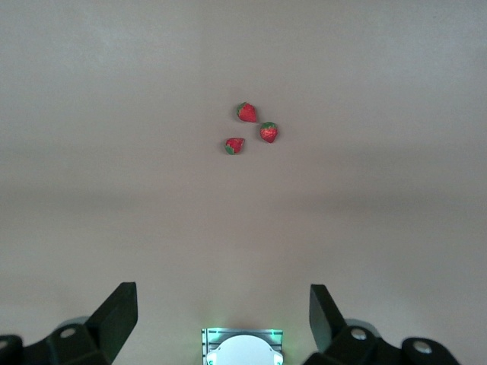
Input: Lateral shift needed to align the end effector with the strawberry at (269, 131)? Round it.
Output: Right by 6 cm.
Input: How far ahead along the tool axis is the strawberry at (269, 131) from the TCP? Round it.
Output: 37 cm.
